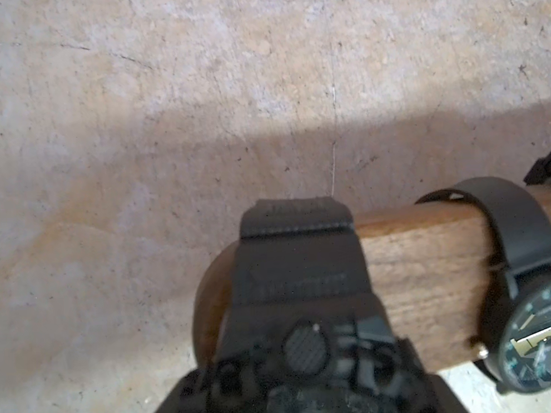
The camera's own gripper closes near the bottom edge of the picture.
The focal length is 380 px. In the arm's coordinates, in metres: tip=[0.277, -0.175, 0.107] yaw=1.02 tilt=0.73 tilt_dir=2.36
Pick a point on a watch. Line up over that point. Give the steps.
Watch: pixel (307, 372)
Going straight down, the gripper lands at: (309, 395)
Error right in the picture ≈ -0.007 m
Error up in the picture ≈ 0.012 m
Picture right, in the arm's axes = (cos(yaw), sin(yaw)) = (cos(1.02), sin(1.02)) = (0.523, 0.852)
Picture up, in the arm's axes = (-sin(yaw), cos(yaw)) = (-0.852, 0.523)
Move = error right · picture right + error up · picture up = -0.007 · (0.523, 0.852) + 0.012 · (-0.852, 0.523) = (-0.014, 0.000) m
Target = tip + move = (0.277, -0.175) + (-0.014, 0.000) = (0.263, -0.175) m
Distance to move = √((-0.014)² + 0.000²) = 0.014 m
Lined up before moving (within 0.02 m)? 0.014 < 0.02, so yes
